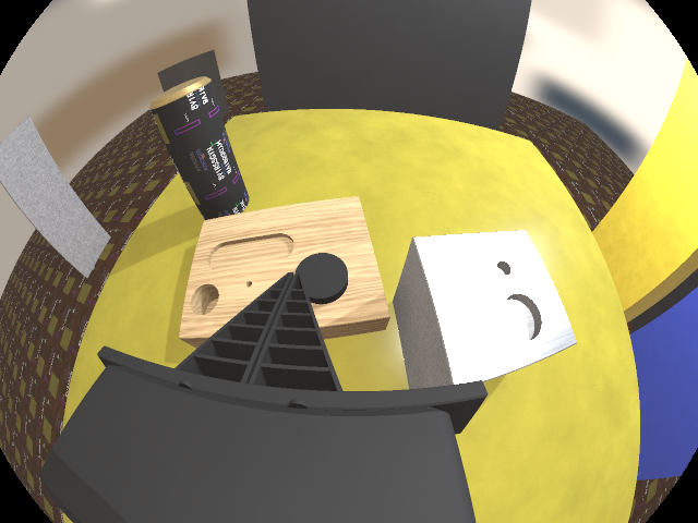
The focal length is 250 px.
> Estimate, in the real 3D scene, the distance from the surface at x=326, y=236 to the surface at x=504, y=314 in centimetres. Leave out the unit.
12.4
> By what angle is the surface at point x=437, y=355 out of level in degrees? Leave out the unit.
90
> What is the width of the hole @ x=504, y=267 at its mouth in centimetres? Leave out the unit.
0.8
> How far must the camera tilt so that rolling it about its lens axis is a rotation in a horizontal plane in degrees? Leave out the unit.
34
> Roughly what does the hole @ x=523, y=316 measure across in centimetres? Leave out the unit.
2.3
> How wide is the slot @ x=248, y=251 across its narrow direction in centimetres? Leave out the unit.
2.7
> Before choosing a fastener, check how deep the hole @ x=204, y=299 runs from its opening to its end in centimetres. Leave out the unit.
2.2
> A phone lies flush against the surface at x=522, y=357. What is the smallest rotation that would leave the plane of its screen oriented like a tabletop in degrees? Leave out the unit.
0
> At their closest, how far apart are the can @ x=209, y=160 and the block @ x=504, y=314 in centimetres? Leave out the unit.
16.1
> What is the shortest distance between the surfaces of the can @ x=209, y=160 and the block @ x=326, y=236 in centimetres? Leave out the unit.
1.2
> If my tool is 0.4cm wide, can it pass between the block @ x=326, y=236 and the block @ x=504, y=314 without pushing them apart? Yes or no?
yes
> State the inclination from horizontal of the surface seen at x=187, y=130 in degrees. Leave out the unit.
90
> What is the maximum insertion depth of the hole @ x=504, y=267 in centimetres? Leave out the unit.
0.6
